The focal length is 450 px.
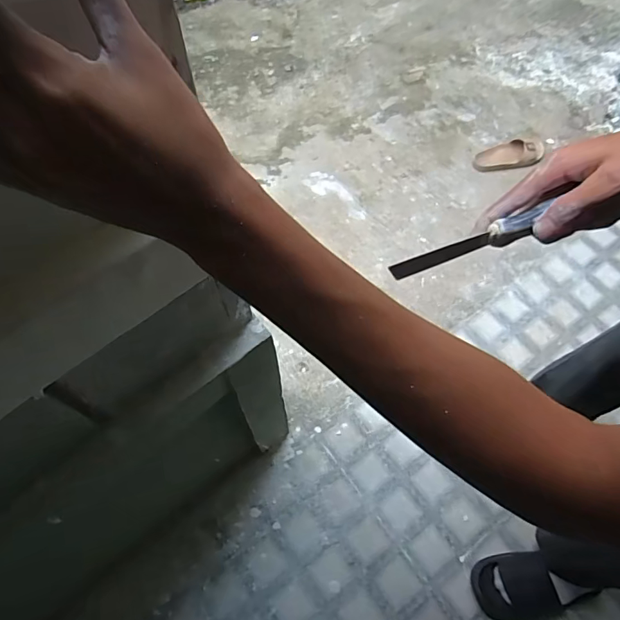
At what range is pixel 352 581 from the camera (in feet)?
3.07

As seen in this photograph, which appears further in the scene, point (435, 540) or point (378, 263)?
point (378, 263)

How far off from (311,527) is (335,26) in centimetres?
189.7

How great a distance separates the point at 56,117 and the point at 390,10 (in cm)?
221.4

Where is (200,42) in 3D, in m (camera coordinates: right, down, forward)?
(-0.436, -1.061, 1.805)

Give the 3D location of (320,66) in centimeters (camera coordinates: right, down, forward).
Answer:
(4.2, -94.7, 177.6)

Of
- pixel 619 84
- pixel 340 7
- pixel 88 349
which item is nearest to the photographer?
pixel 88 349

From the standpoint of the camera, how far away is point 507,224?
0.37 metres

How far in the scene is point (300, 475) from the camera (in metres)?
1.03

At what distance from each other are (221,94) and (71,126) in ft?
5.53

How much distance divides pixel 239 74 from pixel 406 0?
2.845 feet

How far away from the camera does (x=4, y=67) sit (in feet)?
0.53

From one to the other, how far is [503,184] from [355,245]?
1.760ft

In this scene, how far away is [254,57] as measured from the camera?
5.845ft

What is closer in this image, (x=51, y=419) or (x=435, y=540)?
(x=51, y=419)

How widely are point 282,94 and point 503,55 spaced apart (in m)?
0.91

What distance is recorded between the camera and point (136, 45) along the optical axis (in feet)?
0.65

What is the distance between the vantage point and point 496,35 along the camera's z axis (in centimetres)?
189.4

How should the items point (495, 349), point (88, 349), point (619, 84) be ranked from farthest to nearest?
1. point (619, 84)
2. point (495, 349)
3. point (88, 349)

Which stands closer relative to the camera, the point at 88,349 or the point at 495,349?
the point at 88,349

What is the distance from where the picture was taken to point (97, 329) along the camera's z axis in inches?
13.44

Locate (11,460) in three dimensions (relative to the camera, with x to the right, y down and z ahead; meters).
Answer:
(-0.304, 0.154, 0.453)

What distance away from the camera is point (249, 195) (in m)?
0.22
